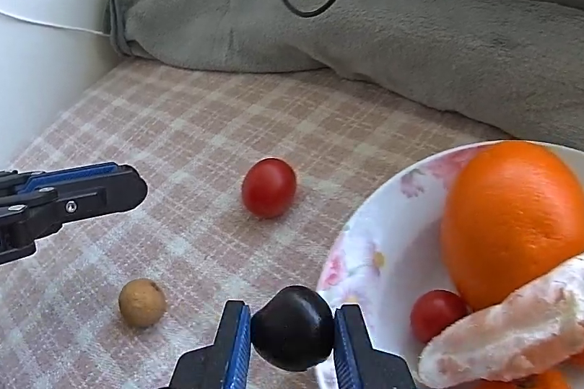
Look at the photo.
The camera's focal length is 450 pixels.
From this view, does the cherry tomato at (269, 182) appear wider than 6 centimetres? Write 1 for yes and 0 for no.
0

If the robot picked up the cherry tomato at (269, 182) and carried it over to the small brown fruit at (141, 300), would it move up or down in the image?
down

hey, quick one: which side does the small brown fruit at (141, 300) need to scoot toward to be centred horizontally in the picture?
right

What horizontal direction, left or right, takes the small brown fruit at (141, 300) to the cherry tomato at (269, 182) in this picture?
right

